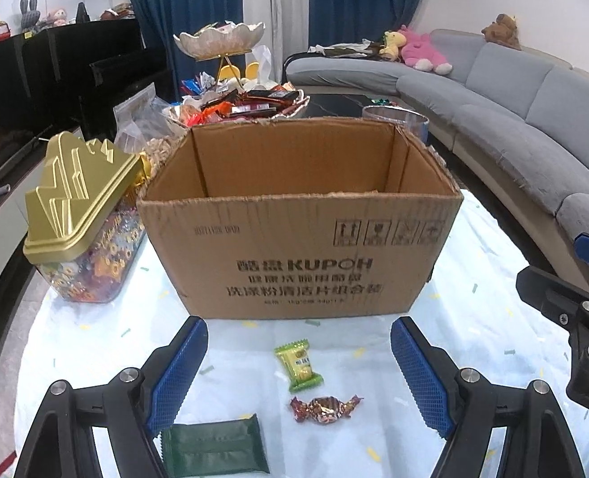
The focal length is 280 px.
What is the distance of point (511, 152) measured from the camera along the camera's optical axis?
0.716 metres

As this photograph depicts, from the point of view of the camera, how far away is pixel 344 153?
0.293m

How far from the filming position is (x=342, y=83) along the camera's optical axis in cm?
160.7

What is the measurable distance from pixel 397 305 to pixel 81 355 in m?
0.352

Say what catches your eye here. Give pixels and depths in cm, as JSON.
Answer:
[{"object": "green candy", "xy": [298, 365], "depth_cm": 21.8}, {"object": "open cardboard box", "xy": [302, 229], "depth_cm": 18.0}, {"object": "brown-wrapped candy", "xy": [324, 408], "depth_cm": 18.7}, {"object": "gold-lidded candy jar", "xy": [78, 220], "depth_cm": 23.1}, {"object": "dark green packet", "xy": [215, 446], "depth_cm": 16.7}]

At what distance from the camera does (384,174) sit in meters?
0.309

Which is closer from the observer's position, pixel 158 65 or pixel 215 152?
pixel 215 152

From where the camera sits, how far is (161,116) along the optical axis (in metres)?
0.516

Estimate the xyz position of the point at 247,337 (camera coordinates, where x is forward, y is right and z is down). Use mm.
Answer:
(253, -45, 95)

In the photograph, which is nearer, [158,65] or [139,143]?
[139,143]

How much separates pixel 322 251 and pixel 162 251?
120 millimetres

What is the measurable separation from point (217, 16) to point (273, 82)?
6.176ft

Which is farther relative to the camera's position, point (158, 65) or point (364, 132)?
point (158, 65)

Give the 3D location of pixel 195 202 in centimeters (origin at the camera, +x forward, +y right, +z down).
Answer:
(16.4, -6.1, -2.3)

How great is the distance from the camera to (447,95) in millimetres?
1112

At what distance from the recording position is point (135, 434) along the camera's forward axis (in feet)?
0.158

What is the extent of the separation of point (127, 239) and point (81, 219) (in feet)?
0.290

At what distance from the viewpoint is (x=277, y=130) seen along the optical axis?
0.275 metres
